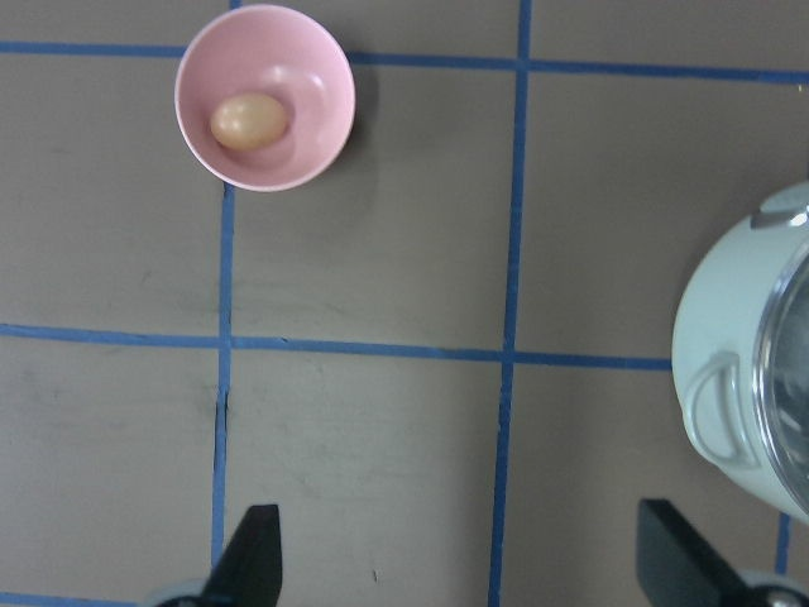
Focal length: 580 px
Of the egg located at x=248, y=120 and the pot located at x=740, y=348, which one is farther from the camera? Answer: the egg
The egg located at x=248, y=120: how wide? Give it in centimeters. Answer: about 6.0 centimeters
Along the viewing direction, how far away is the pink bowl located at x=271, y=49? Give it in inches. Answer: about 18.2 inches
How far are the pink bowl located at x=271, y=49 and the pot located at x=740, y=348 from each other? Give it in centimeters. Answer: about 40.3 centimeters
